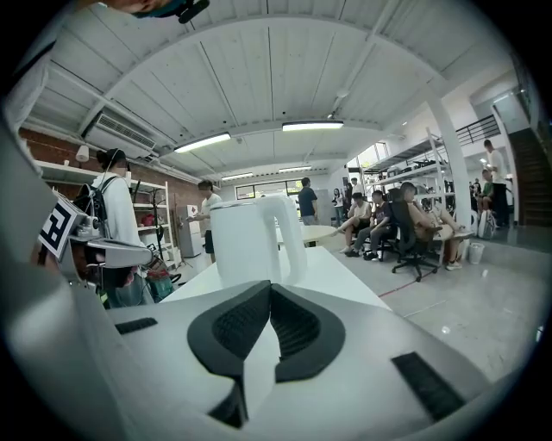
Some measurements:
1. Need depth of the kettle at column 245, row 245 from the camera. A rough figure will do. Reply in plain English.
I'd say 0.2 m.
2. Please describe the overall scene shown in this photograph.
The photograph offers a wide, fisheye view of a bright indoor space with a pale ceiling and long light fixtures. A white vessel with a handle stands on a table just beyond a dark-padded gripper. Several people are standing or sitting in the background, near shelving and a staircase.
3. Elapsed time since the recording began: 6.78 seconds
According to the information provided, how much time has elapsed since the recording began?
6.78 seconds
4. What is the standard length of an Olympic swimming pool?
A standard Olympic swimming pool is 50 metres long.
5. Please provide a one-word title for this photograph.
Workshop
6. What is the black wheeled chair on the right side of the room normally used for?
Sitting, typically at a desk
